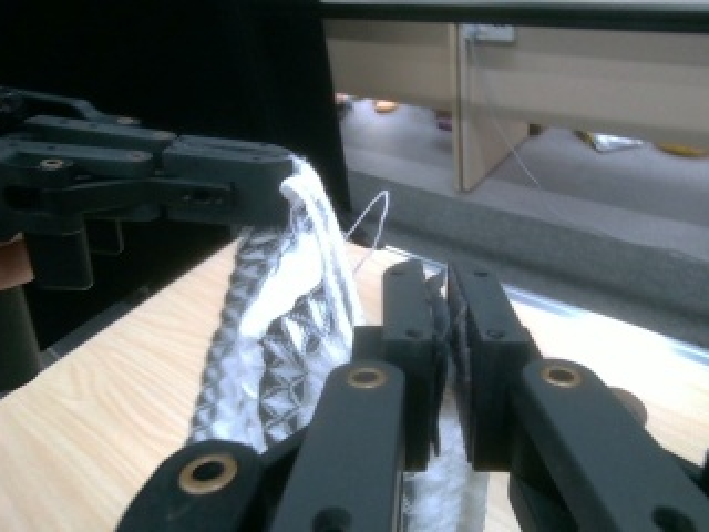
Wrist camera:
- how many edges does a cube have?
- 12
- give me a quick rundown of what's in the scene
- Two black robot grippers are working over a light wood-grain table. The one on the left is holding up a white and grey item with a triangular pattern, and a thin loop of string or cord sticks out beside it. Behind the table there's a grey floor and a beige panel.
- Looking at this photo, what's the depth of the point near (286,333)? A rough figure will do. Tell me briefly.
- Depth: 101 mm.
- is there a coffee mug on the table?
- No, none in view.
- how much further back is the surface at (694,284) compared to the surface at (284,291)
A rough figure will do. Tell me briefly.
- By about 1184 mm.
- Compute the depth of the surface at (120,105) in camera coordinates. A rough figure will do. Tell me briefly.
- 1147 mm from the camera.
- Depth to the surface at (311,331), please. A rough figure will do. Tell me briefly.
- It's roughly 100 mm from the lens.
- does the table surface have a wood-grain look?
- Yes, light wood grain.
